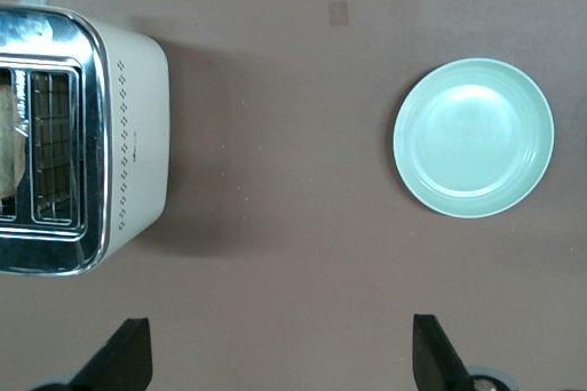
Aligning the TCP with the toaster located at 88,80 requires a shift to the left.
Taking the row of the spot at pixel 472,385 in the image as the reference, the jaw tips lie above it.
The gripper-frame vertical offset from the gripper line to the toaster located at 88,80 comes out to 0.111m up.
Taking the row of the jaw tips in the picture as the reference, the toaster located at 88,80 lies above it.
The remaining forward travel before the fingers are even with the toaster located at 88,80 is 0.232m.
